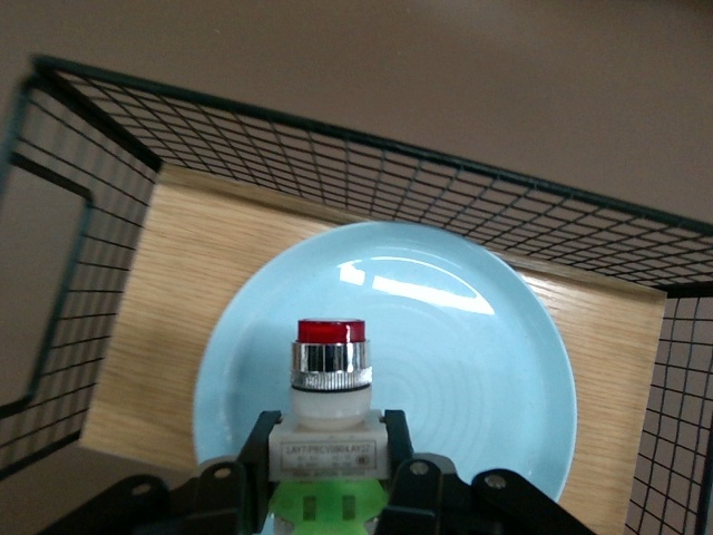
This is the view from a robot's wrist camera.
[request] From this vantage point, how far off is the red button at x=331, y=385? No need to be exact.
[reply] The depth is 14 cm.
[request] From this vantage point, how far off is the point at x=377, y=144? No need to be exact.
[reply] The depth is 14 cm.
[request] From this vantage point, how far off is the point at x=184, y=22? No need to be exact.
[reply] The depth is 40 cm.
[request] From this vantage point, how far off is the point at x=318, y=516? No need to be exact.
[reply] The depth is 14 cm.
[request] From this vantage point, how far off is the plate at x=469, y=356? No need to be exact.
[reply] The depth is 23 cm.
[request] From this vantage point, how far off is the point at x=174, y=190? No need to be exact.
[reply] The depth is 23 cm.
